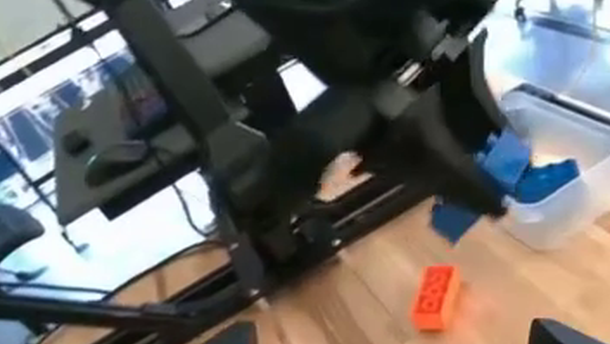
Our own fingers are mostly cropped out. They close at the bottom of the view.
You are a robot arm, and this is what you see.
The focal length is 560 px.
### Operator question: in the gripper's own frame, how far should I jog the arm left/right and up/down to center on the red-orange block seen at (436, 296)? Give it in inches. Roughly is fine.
3 inches right, 7 inches down

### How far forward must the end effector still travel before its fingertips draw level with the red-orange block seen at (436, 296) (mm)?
380 millimetres

